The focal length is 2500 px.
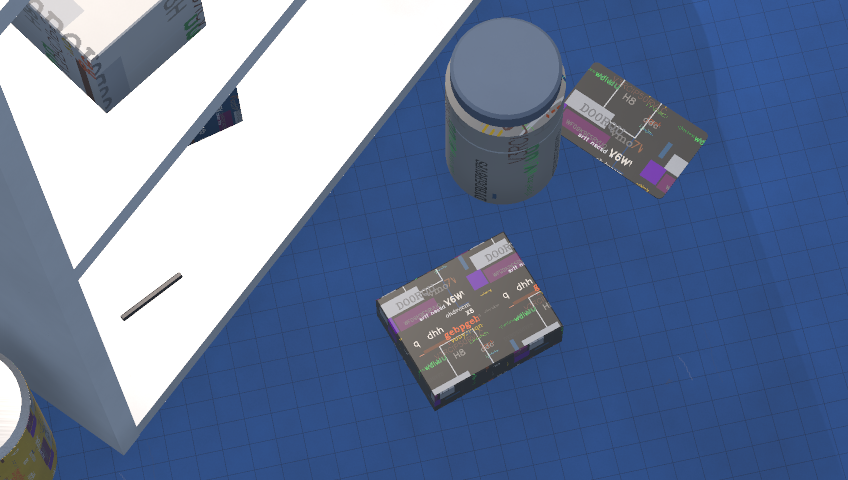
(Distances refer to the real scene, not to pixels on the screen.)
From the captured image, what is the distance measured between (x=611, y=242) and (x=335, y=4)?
22.9 cm

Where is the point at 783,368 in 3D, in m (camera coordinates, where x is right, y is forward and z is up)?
(0.214, 1.484, -0.076)

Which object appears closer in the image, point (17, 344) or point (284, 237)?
point (17, 344)

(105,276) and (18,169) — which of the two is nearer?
(18,169)

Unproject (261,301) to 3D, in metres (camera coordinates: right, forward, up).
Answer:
(-0.098, 1.503, -0.037)

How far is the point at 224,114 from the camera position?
1.508 m

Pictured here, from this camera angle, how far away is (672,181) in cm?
152.8

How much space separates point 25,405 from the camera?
53.82 inches

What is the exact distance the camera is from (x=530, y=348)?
4.818 ft

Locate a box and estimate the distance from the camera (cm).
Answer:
(469, 320), 146.7 cm

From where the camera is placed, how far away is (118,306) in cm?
148.6

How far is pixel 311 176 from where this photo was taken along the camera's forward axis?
4.972 ft

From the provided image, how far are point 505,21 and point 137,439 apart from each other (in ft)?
1.075

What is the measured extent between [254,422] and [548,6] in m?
0.326

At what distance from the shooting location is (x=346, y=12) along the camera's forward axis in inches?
61.24

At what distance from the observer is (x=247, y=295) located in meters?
1.501

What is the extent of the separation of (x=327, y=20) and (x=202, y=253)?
0.171 meters
